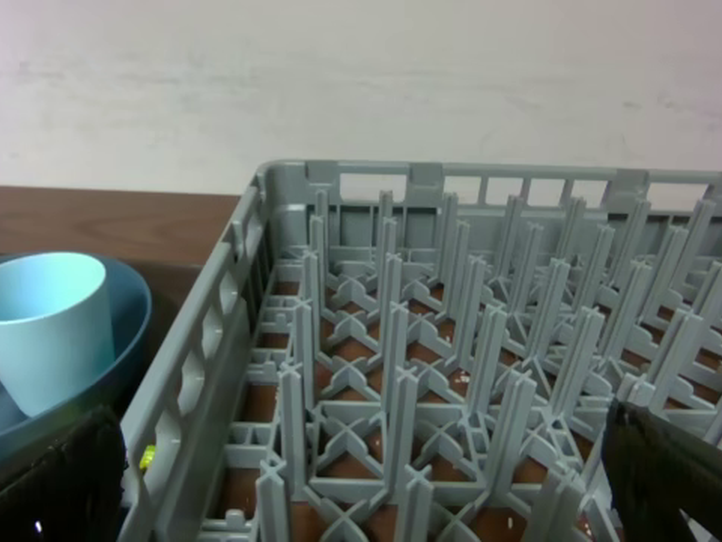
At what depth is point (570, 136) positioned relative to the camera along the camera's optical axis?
54.7 cm

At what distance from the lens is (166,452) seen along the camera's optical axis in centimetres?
20.5

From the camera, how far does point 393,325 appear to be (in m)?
0.275

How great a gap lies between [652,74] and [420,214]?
0.304 metres

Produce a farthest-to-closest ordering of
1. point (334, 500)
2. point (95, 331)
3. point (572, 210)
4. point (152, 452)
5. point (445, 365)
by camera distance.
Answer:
point (572, 210) > point (445, 365) > point (95, 331) > point (334, 500) > point (152, 452)

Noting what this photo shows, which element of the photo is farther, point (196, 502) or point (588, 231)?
point (588, 231)

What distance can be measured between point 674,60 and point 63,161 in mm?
706

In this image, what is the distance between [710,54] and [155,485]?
2.026 ft

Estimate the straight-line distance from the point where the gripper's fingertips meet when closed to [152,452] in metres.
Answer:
0.150

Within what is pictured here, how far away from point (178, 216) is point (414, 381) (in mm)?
420

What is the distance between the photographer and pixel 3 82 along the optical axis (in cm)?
55.3

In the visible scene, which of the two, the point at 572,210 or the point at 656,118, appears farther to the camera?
the point at 656,118

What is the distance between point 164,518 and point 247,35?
1.568ft

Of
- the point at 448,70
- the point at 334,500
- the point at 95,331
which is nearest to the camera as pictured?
the point at 334,500

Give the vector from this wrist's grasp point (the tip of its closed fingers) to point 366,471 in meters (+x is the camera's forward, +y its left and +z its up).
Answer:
(0.172, -0.005, -0.075)

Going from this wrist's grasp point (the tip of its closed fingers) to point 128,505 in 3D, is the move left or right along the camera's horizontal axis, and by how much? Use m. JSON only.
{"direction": "left", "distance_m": 0.080}

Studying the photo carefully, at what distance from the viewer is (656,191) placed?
495mm

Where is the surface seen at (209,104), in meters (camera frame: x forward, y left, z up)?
(0.554, 0.173, 0.190)

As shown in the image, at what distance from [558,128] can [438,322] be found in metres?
0.299

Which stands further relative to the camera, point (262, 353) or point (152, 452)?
point (262, 353)

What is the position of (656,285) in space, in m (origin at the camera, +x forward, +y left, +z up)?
(0.385, -0.232, -0.011)

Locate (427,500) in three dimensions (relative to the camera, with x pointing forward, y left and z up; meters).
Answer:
(0.220, -0.030, -0.103)

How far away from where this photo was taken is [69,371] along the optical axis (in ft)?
0.881

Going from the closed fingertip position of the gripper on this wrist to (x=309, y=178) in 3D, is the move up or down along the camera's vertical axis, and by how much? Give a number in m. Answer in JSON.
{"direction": "up", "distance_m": 0.116}

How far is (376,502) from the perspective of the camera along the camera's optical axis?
9.80 inches

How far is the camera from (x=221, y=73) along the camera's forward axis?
53.6 cm

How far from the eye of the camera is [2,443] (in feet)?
0.744
